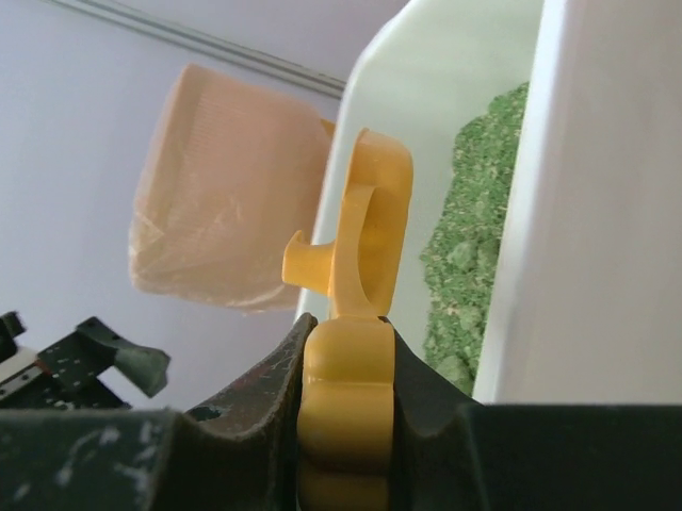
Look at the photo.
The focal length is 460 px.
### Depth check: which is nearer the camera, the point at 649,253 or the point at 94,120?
the point at 649,253

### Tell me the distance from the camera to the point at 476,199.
42.8 centimeters

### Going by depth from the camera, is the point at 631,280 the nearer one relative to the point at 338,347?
no

